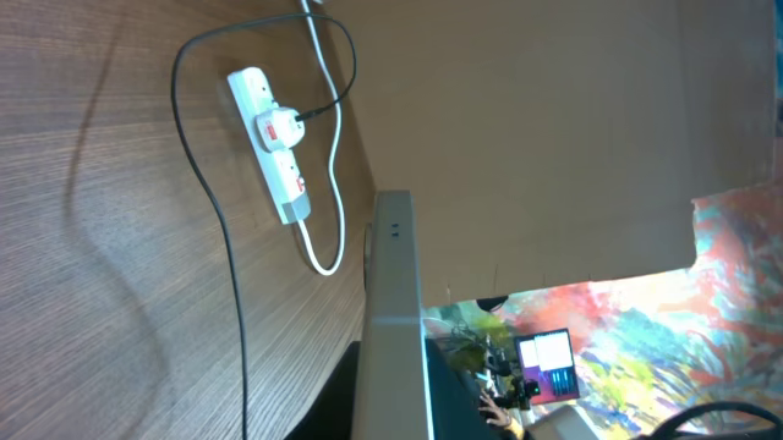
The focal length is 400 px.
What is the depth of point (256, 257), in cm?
47.3
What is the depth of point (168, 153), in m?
0.376
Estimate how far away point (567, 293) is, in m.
2.469
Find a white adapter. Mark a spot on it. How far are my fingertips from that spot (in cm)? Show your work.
Where the fingertips would meet: pixel (388, 361), depth ≈ 9.5 cm
White adapter: pixel (275, 130), depth ≈ 48.1 cm
Forward = object depth − fingertip depth = 48.1 − 9.5 = 38.6 cm
Right of the fingertips ≈ -14.1 cm
Down from the fingertips ≈ -14.4 cm
Straight-line distance = √(forward² + right² + down²) = √(38.6² + (-14.1)² + (-14.4)²) = 43.5 cm
